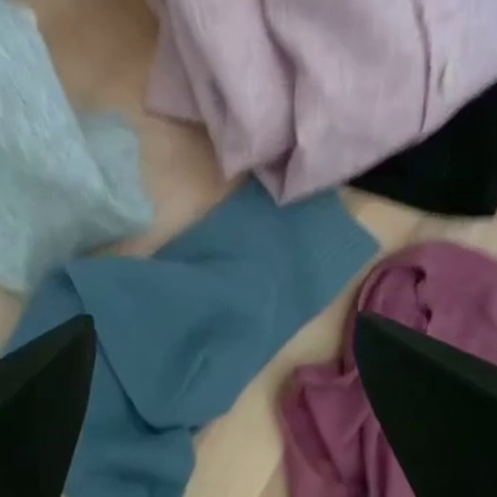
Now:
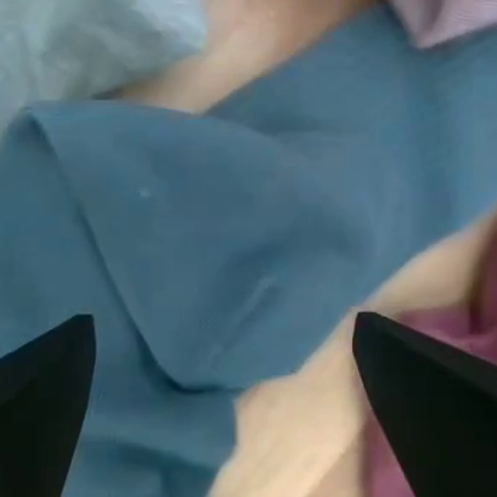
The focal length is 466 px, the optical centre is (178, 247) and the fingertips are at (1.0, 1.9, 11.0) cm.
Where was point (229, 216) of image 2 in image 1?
[173, 318]
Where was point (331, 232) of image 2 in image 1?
[239, 320]
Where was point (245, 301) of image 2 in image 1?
[191, 367]
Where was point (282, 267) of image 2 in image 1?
[210, 344]
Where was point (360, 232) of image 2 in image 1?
[256, 319]
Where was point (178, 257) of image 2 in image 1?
[145, 344]
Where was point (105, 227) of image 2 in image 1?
[99, 329]
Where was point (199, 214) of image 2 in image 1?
[154, 318]
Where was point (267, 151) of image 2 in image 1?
[195, 274]
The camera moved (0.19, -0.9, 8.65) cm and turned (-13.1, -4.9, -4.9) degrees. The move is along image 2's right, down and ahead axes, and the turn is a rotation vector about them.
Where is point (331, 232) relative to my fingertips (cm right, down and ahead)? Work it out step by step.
Same point in image 1: (239, 320)
Lens distortion: small
Without the rotation = (239, 320) rotated by (13.1, 4.9, 4.9) degrees = (277, 220)
Parallax in x = 277 - 331 = -54 px
Pixels from centre = 277 - 178 = 99 px
Depth = (focal length * move right - pixels from centre * move ahead) / parallax = (466 * 0.19 - 99 * 8.65) / (-54) = (88.54 - 856.35) / (-54) = -767.81 / (-54) = 14.2 cm
Right of the camera = (x - centre x) * depth / focal length = (331 - 178) * 14.2 / 466 = 4.7 cm
Down from the camera = (y - centre y) * depth / focal length = (232 - 247) * 14.2 / 466 = -0.5 cm
From the fingertips = (right, down, depth) - fingertips = (4.7, -0.5, 14.2) - (1.0, 1.9, 11.0) = (3.7, -2.4, 3.2) cm
Between the fingers? no
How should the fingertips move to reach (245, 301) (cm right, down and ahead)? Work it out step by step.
Same point in image 1: (191, 367)
Lens distortion: small
Without the rotation = (191, 367) rotated by (13.1, 4.9, 4.9) degrees = (225, 261)
Parallax in y = 261 - 301 = -40 px
Pixels from centre = 261 - 247 = 14 px
Depth = (focal length * move down - pixels from centre * move ahead) / parallax = (466 * (-0.9) - 14 * 8.65) / (-40) = (-419.4 - 121.1) / (-40) = -540.5 / (-40) = 13.5 cm
Right of the camera = (x - centre x) * depth / focal length = (245 - 178) * 13.5 / 466 = 1.9 cm
Down from the camera = (y - centre y) * depth / focal length = (301 - 247) * 13.5 / 466 = 1.6 cm
From the fingertips = (right, down, depth) - fingertips = (1.9, 1.6, 13.5) - (1.0, 1.9, 11.0) = (0.9, -0.3, 2.5) cm
Between the fingers? no
